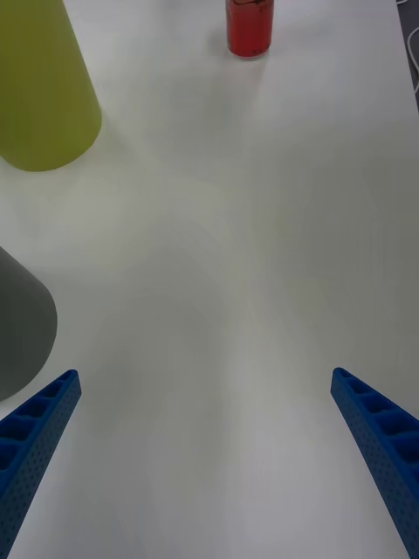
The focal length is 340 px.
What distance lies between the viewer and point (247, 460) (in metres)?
0.322

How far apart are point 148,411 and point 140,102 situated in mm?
423

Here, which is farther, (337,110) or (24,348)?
(337,110)

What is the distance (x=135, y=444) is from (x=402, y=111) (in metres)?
0.513

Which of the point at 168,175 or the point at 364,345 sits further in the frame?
the point at 168,175

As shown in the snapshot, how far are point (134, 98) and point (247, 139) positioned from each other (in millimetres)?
187

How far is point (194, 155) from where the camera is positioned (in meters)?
0.453

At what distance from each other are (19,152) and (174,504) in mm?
443

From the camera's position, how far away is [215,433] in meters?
0.333

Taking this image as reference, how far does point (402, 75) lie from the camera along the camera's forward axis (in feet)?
1.522

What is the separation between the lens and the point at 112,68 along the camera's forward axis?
53.2 centimetres

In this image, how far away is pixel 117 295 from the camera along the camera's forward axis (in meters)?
0.394

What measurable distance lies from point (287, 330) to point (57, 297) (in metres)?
0.266

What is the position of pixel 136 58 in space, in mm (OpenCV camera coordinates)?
(-113, -352, 536)

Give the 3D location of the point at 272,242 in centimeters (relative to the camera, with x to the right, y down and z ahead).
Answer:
(7.5, -4.5, 39.7)

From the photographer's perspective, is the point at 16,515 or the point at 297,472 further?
the point at 297,472

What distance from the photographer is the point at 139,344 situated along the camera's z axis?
37.2cm

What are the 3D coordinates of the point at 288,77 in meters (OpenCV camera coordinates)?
(0.114, -0.290, 0.484)

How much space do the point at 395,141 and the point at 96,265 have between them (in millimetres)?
401

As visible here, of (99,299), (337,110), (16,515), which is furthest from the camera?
(337,110)

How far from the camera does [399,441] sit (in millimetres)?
114

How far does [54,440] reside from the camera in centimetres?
13.8

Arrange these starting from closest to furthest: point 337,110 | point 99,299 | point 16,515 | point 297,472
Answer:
point 16,515, point 297,472, point 99,299, point 337,110
